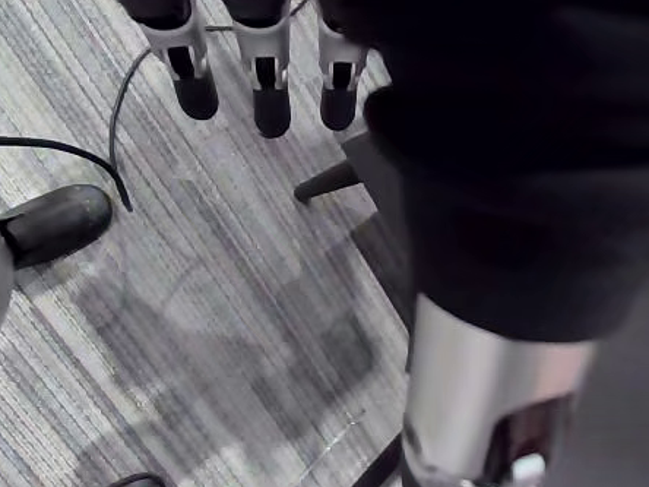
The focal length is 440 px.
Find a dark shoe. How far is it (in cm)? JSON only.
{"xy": [53, 225], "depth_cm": 50.3}
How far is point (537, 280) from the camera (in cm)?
5.3
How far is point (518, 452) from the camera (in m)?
0.062
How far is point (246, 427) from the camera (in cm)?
61.6
